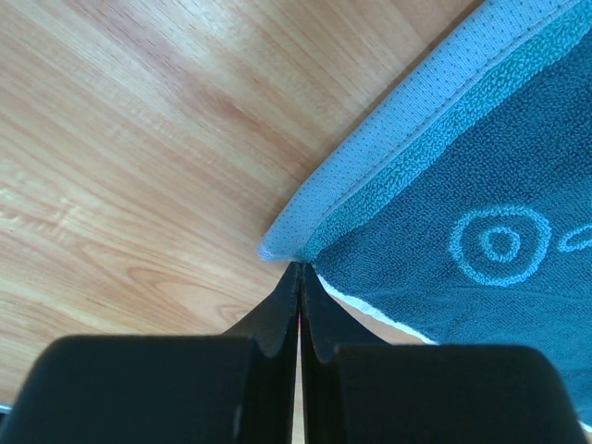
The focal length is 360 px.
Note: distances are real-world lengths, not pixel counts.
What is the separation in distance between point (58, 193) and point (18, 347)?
0.11m

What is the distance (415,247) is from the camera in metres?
0.14

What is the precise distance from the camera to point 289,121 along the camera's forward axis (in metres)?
0.11

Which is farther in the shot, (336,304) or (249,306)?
(249,306)

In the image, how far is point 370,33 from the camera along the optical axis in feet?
0.31

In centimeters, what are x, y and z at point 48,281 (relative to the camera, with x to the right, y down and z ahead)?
(-10.8, 2.4, 15.1)

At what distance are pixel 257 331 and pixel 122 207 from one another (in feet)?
0.25

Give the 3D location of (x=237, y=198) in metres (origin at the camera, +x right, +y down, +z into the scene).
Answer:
(-0.023, -0.009, 0.127)

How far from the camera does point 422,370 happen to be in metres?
0.03

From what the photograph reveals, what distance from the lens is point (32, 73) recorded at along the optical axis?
0.10m

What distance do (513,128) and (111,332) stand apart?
0.630ft

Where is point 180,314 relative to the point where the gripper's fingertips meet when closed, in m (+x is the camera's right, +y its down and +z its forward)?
(-0.056, 0.022, 0.021)

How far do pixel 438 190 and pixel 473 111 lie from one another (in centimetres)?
2.9

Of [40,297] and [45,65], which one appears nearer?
[45,65]

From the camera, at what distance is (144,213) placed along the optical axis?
13.0cm

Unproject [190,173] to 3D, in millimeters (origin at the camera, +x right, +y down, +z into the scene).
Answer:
(-37, -17, 119)

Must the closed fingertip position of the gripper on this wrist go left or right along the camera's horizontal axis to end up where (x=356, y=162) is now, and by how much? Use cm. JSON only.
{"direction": "right", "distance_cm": 1.9}

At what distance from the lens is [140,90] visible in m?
0.10

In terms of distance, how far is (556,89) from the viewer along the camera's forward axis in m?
0.10

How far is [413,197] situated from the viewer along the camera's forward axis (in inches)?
4.97

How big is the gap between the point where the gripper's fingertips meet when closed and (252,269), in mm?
20

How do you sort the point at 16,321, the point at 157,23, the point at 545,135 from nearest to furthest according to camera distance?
1. the point at 157,23
2. the point at 545,135
3. the point at 16,321

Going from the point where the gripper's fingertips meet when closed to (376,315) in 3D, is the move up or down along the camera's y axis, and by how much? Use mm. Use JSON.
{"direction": "down", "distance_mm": 23}

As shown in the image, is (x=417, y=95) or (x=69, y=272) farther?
(x=69, y=272)

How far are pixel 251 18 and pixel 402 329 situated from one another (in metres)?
0.15

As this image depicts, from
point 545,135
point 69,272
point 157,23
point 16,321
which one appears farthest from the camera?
point 16,321
